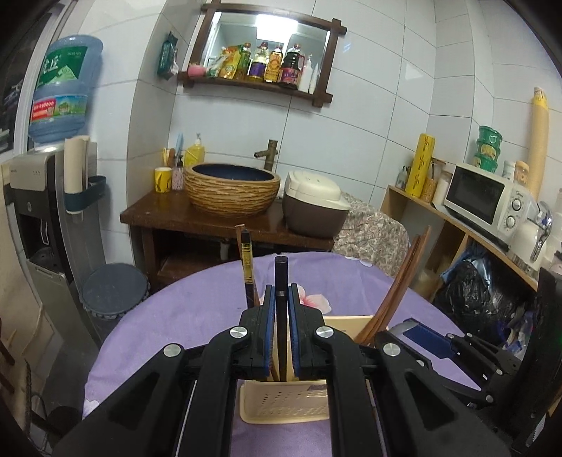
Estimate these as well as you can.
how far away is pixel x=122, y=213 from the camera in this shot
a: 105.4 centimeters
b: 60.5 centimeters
b
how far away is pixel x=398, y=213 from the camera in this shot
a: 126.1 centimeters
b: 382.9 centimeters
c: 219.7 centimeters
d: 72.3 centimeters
a
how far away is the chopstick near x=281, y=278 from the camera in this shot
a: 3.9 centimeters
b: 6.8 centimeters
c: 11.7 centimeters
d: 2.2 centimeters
c
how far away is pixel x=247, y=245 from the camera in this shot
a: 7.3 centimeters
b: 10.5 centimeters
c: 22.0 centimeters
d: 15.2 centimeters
d
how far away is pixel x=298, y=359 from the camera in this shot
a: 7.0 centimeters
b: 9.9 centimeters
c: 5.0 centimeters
a
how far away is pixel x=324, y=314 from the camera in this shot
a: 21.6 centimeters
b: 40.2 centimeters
b
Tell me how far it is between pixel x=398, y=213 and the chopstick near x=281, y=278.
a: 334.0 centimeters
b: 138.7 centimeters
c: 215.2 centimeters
b
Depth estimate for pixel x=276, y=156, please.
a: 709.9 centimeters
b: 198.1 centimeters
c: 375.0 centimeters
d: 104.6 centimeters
d
